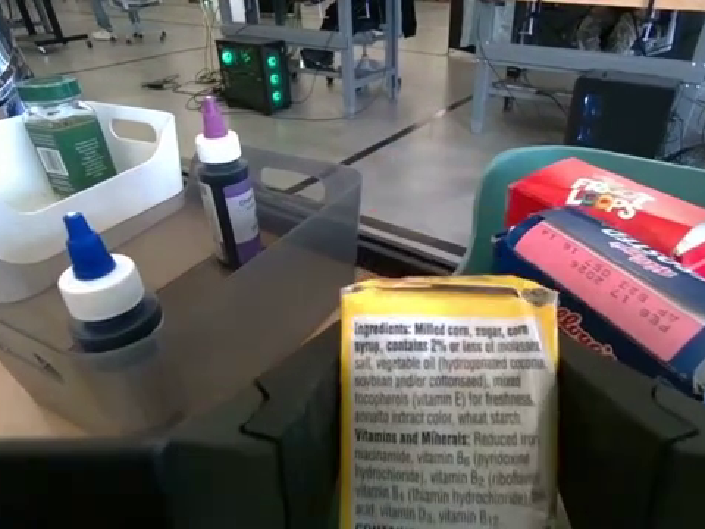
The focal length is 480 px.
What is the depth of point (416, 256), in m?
0.343
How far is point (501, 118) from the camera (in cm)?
338.3
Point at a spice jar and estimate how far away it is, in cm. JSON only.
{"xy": [59, 118], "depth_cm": 40.2}
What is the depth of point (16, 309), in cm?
32.3
